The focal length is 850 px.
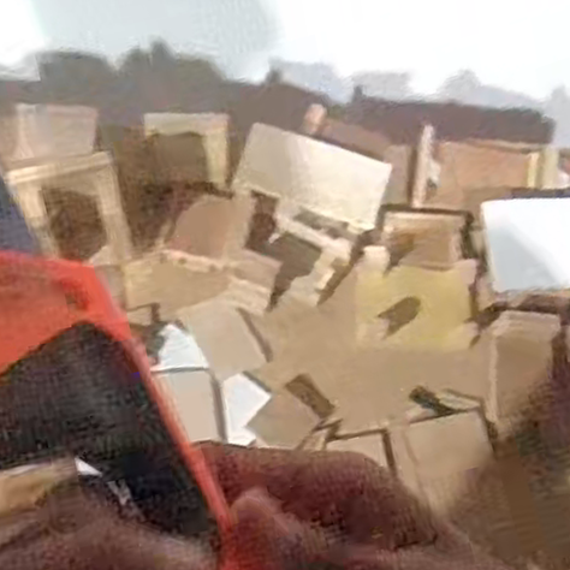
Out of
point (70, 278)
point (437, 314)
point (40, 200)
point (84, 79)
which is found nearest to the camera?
point (70, 278)

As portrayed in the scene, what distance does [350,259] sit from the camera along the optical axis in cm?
79.5

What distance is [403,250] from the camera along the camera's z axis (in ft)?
2.71

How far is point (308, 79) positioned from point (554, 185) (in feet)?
1.59

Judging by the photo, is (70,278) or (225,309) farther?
(225,309)

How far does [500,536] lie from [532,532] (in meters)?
0.03

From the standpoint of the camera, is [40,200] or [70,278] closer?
[70,278]

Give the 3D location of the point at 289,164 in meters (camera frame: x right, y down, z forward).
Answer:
(0.004, -0.110, 0.797)

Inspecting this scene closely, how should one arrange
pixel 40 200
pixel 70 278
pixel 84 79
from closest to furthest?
pixel 70 278 → pixel 40 200 → pixel 84 79

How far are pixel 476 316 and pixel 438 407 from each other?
9.0 cm

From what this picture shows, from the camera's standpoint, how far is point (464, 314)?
31.36 inches

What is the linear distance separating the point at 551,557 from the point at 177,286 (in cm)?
41.2

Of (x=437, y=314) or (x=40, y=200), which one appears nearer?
(x=40, y=200)

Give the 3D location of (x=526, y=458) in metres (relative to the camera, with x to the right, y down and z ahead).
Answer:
(0.215, 0.156, 0.759)

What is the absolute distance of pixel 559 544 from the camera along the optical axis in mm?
733

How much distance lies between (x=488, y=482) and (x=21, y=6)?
2.893 feet

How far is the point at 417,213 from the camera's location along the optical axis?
0.83 metres

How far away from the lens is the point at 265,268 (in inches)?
29.78

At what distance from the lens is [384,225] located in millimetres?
829

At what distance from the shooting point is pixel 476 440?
75.3 centimetres

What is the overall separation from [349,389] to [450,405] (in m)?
0.09

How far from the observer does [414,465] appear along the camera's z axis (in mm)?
747

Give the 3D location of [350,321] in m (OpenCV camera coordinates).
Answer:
(0.061, 0.035, 0.793)
